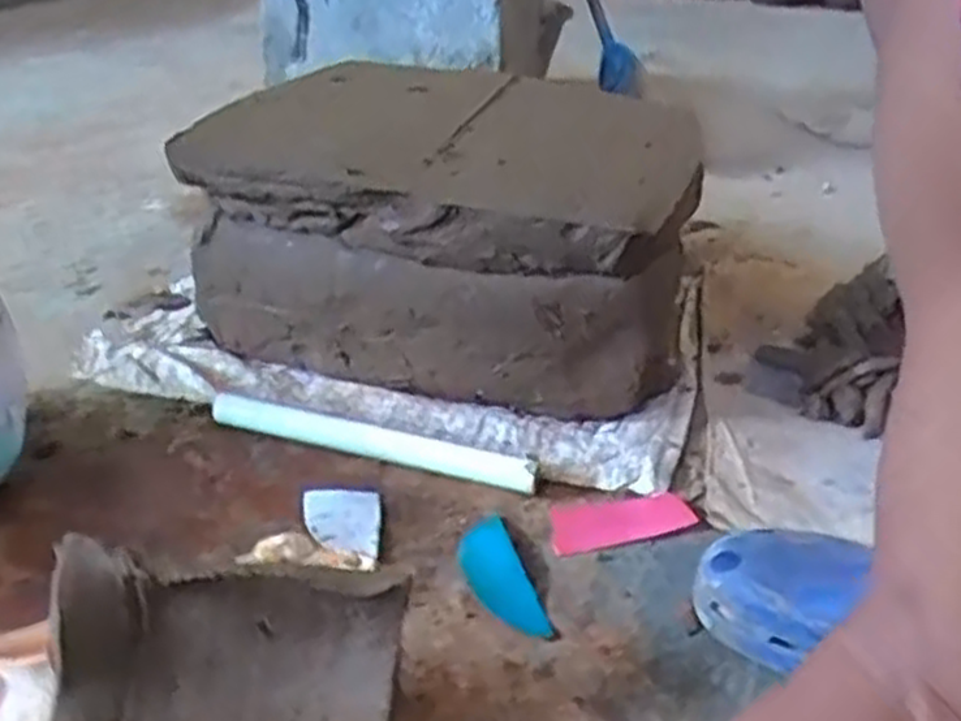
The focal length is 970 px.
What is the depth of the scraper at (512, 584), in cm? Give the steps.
Endpoints: (488, 516), (545, 639)
True size ≈ 9.0 cm
Size in the image = √((545 - 488)² + (639 - 516)²) = 136 px
Distance = focal length × true size / size in the image = 970 × 9.0 / 136 = 64.2 cm
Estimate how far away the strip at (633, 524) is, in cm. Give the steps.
Endpoints: (550, 535), (698, 517)
True size ≈ 10.8 cm
Size in the image = √((698 - 550)² + (535 - 517)²) = 149 px
Distance = focal length × true size / size in the image = 970 × 10.8 / 149 = 70.3 cm
